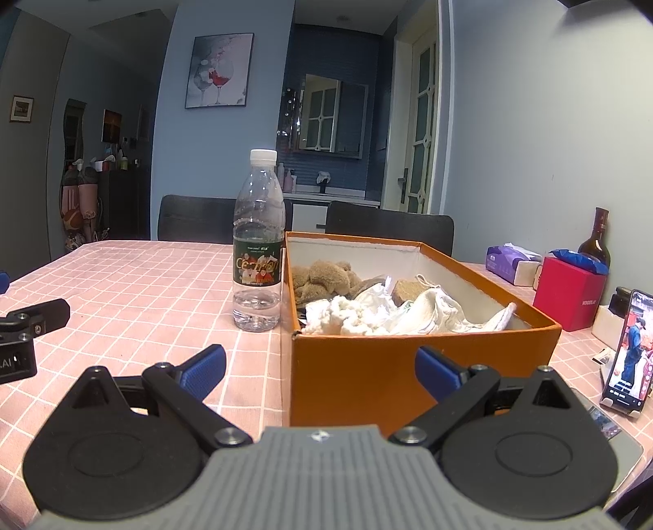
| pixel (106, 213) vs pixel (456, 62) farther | Pixel (106, 213). |
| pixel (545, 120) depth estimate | 62.3 centimetres. |
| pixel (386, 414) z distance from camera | 17.5 centimetres. |
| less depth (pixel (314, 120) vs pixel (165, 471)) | Pixel (165, 471). |
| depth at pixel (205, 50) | 164.9 centimetres. |
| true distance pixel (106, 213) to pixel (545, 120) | 345.9 centimetres. |
